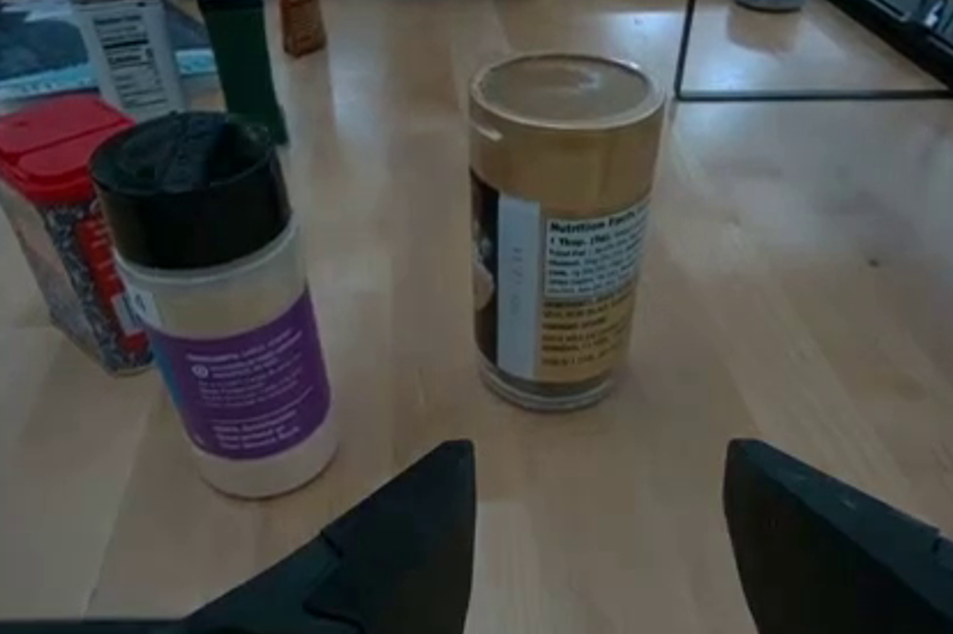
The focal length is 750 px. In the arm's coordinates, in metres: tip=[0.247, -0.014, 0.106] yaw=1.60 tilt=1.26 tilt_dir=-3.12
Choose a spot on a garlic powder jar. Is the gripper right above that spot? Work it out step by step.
Garlic powder jar: at (218, 300)
Going straight down, the gripper lands: below the picture
Error right in the picture ≈ -0.088 m
Error up in the picture ≈ 0.077 m
Picture right, in the arm's axes = (cos(yaw), sin(yaw)) = (cos(1.60), sin(1.60)) = (-0.029, 1.000)
Picture up, in the arm's axes = (-sin(yaw), cos(yaw)) = (-1.000, -0.029)
Move = error right · picture right + error up · picture up = -0.088 · (-0.029, 1.000) + 0.077 · (-1.000, -0.029) = (-0.074, -0.090) m
Target = tip + move = (0.247, -0.014) + (-0.074, -0.090) = (0.173, -0.104) m
Length of the move = √((-0.074)² + (-0.090)²) = 0.117 m
Lined up (within 0.02 m)? 0.117 ≥ 0.02, so no
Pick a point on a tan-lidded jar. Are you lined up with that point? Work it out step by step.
Tan-lidded jar: at (566, 229)
Going straight down, the gripper lands: below the picture
Error right in the picture ≈ 0.000 m
Error up in the picture ≈ 0.122 m
Picture right, in the arm's axes = (cos(yaw), sin(yaw)) = (cos(1.60), sin(1.60)) = (-0.029, 1.000)
Picture up, in the arm's axes = (-sin(yaw), cos(yaw)) = (-1.000, -0.029)
Move = error right · picture right + error up · picture up = 0.000 · (-0.029, 1.000) + 0.122 · (-1.000, -0.029) = (-0.122, -0.004) m
Target = tip + move = (0.247, -0.014) + (-0.122, -0.004) = (0.125, -0.018) m
Length of the move = √((-0.122)² + (-0.004)²) = 0.122 m
Lined up (within 0.02 m)? 0.122 ≥ 0.02, so no
